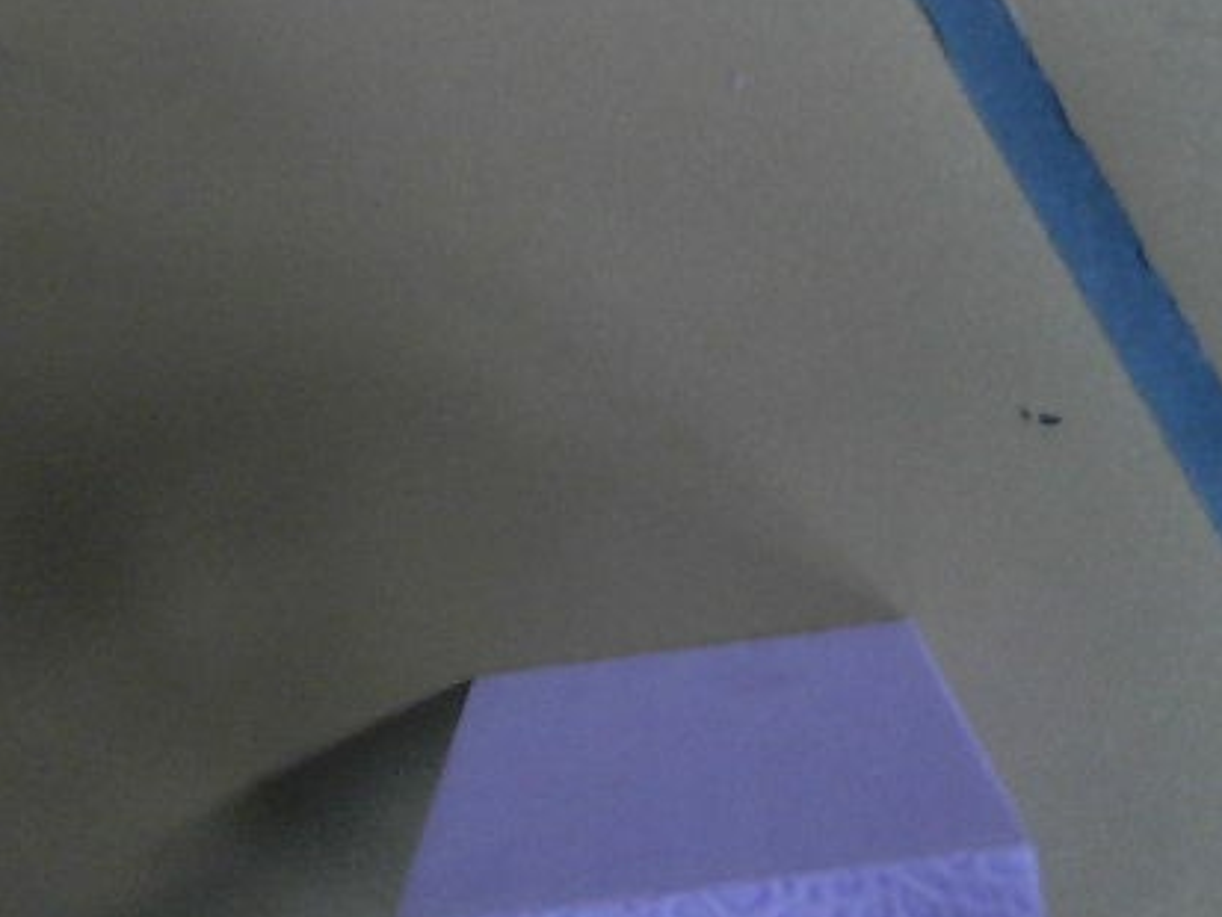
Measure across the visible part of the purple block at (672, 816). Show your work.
True span ≈ 6.1 cm
Edges: (430, 816), (1016, 816)
Apparent span = 1016 − 430 = 586 px
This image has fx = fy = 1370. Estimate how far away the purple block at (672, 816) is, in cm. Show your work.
Depth = focal length × true span / apparent span = 1370 × 6.1 / 586 = 14.3 cm
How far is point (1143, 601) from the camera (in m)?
0.18
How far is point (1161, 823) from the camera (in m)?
0.19
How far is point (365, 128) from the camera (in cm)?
17.8
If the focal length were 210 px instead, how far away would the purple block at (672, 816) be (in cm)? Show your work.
Depth = focal length × true span / apparent span = 210 × 6.1 / 586 = 2.2 cm
